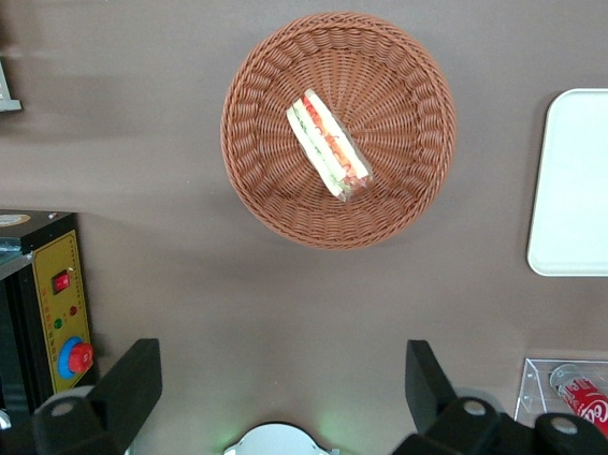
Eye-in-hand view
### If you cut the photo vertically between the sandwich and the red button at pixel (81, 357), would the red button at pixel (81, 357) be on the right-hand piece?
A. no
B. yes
A

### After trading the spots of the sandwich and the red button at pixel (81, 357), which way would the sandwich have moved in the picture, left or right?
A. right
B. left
B

